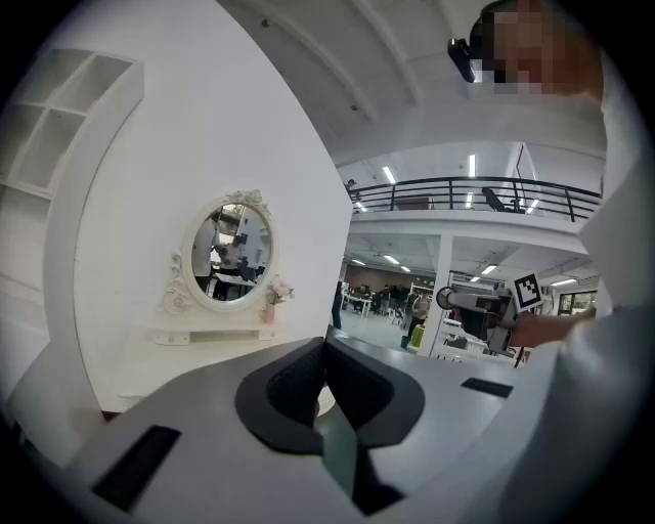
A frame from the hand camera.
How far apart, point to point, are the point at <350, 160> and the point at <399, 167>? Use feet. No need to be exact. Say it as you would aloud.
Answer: five feet
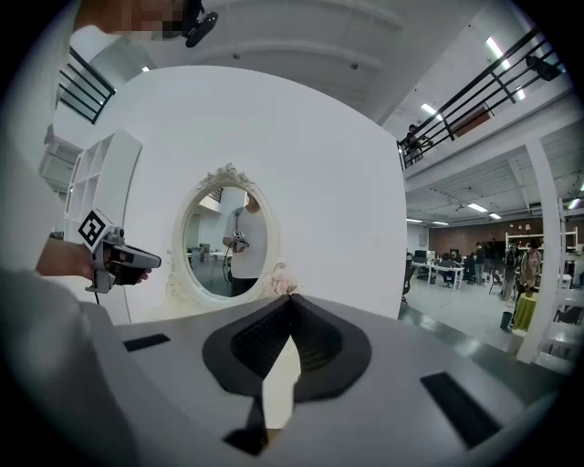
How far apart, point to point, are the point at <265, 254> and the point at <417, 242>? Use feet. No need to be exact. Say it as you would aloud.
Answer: sixteen feet
